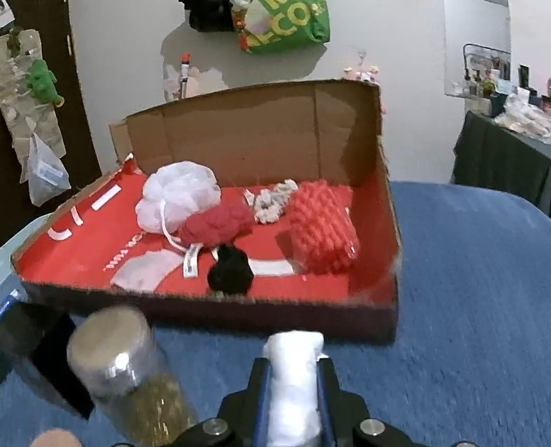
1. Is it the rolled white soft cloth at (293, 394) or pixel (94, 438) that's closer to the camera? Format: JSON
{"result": "rolled white soft cloth at (293, 394)"}
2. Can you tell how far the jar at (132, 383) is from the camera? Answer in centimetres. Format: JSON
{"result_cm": 10.4}
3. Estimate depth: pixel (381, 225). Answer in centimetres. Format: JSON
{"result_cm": 21.5}
